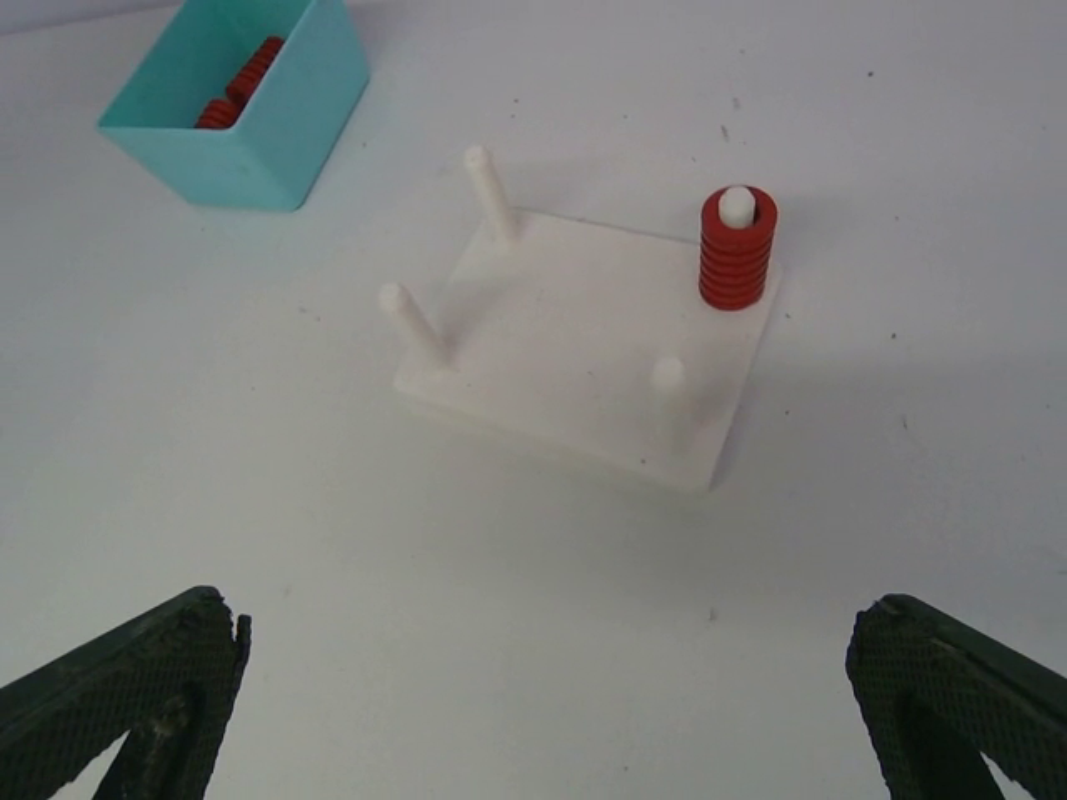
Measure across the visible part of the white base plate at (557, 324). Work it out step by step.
Real size ≈ 16.2 cm
Edge pixels: (445, 291), (742, 383)
Apparent size = √((742 − 445)² + (383 − 291)²) = 311 px
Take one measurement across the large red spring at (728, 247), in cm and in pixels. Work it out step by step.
Real size ≈ 2.9 cm
Edge pixels: (702, 246), (770, 249)
Apparent size = √((770 − 702)² + (249 − 246)²) = 68 px
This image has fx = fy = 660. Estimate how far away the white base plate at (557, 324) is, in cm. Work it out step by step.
Depth = focal length × real size ÷ apparent size = 660 × 16.2 ÷ 311 = 34.4 cm
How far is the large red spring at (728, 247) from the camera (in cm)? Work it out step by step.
Depth = focal length × real size ÷ apparent size = 660 × 2.9 ÷ 68 = 28.1 cm
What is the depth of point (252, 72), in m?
0.436
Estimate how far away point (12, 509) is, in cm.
36.2
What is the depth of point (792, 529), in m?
0.269
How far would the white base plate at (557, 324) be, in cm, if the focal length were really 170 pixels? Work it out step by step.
Depth = focal length × real size ÷ apparent size = 170 × 16.2 ÷ 311 = 8.9 cm
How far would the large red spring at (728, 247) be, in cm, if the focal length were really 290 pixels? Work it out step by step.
Depth = focal length × real size ÷ apparent size = 290 × 2.9 ÷ 68 = 12.4 cm
